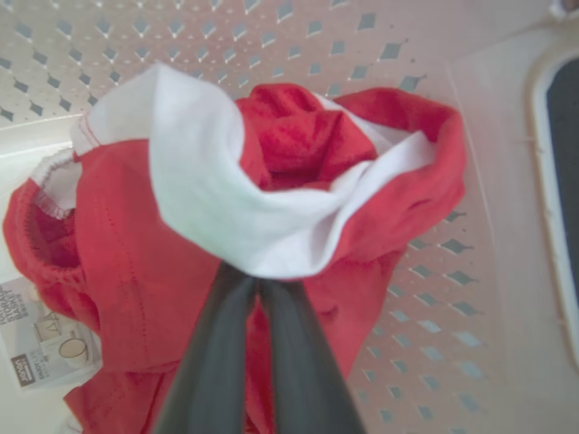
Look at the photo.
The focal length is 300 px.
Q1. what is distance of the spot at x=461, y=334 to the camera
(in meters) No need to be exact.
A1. It's 0.11 m away.

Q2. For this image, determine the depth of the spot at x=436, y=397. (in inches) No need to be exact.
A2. Maybe 5 in.

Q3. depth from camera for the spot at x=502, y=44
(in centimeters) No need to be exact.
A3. 8 cm or so.

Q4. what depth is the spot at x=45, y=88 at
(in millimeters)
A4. About 114 mm.

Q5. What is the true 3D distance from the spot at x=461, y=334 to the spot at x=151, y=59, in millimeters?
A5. About 165 mm.

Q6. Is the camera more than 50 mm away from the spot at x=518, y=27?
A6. yes

